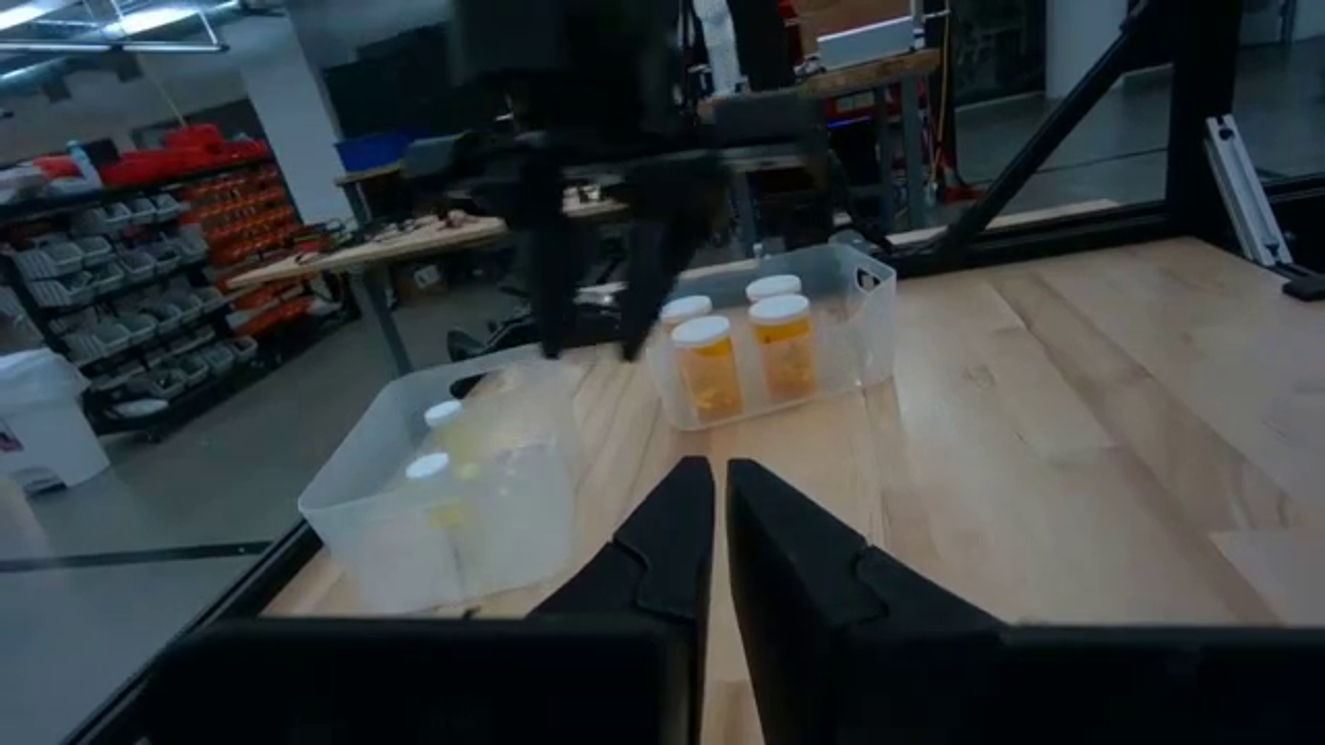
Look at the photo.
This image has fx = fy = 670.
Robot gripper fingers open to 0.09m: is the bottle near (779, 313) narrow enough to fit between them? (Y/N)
Y
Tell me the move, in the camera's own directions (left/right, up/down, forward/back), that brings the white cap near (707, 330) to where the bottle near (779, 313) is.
0.055m to the right, 0.013m up, 0.001m forward
